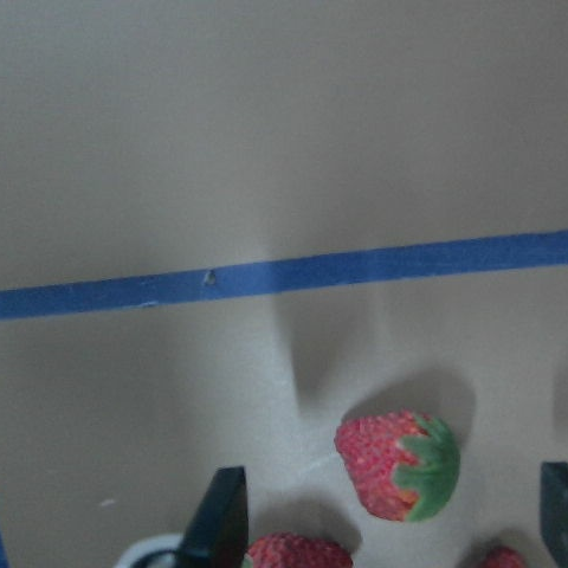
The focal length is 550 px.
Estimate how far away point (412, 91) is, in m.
0.153
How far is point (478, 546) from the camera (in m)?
0.176
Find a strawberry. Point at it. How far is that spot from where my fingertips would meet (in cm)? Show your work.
Where the fingertips would meet: at (391, 484), depth: about 16.0 cm
Strawberry: at (401, 460), depth: about 14.5 cm
Forward = object depth - fingertip depth = 14.5 - 16.0 = -1.5 cm
Right of the fingertips: about 0.2 cm
Down from the fingertips: about -1.2 cm
Total distance = sqrt(forward^2 + right^2 + down^2) = sqrt((-1.5)^2 + 0.2^2 + (-1.2)^2) = 1.9 cm
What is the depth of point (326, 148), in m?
0.158
